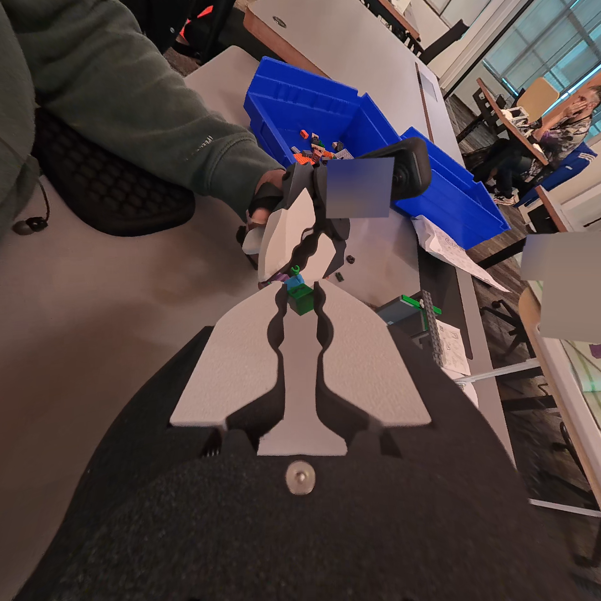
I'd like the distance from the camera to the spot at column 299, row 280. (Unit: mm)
148 millimetres.
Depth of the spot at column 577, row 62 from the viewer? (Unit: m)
4.372 metres.
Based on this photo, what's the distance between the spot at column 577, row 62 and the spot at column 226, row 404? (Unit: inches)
302.9 inches.
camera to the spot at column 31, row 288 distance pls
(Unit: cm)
21.5 centimetres.
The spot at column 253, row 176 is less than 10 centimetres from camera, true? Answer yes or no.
No.
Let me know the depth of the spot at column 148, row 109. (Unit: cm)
26.1 centimetres.
